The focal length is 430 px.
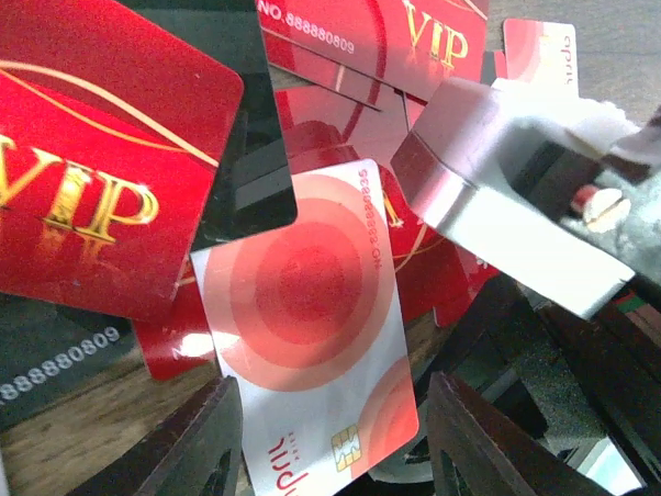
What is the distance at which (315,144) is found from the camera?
0.345 feet

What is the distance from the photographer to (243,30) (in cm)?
9.1

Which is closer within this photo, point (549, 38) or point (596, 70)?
point (549, 38)

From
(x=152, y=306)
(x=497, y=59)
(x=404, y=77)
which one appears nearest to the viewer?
(x=152, y=306)

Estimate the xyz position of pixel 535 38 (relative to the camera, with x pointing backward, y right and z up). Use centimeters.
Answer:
(-16.2, 7.8, 8.0)

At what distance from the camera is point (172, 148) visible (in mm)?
84

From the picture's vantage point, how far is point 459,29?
134 millimetres

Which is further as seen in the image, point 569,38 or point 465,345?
point 569,38

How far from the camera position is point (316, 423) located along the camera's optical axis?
0.112 metres

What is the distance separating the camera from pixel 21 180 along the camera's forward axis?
0.070m

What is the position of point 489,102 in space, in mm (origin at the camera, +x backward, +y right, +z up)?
(-61, 23, 21)

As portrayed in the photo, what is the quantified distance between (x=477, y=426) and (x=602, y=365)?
42mm

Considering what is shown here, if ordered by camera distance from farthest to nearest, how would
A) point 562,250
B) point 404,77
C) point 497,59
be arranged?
point 497,59 → point 404,77 → point 562,250

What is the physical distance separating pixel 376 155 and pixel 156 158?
0.191 ft

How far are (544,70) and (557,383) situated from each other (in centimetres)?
11.8

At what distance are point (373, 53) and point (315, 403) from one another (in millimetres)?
93

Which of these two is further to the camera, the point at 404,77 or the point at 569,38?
the point at 569,38

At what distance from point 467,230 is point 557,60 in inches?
5.85

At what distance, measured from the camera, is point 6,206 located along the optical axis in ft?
0.225

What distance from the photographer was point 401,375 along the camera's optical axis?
13.0 cm

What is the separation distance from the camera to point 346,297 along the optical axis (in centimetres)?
11.4

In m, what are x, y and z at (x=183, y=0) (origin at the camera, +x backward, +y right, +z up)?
(-0.083, -0.029, 0.049)

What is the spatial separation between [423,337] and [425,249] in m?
0.028
